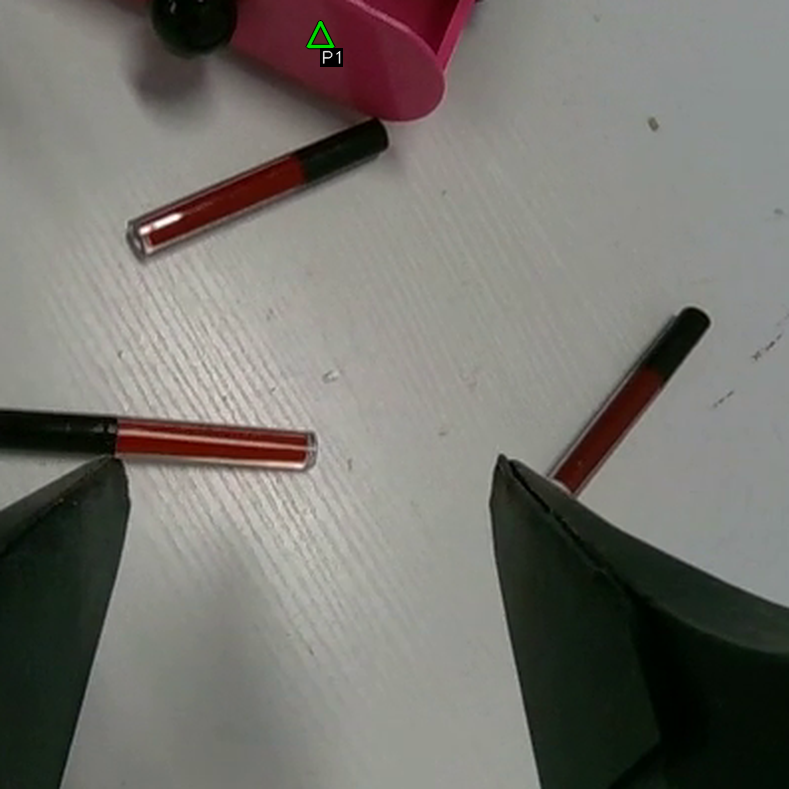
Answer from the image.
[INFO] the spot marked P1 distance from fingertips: 18.4 cm
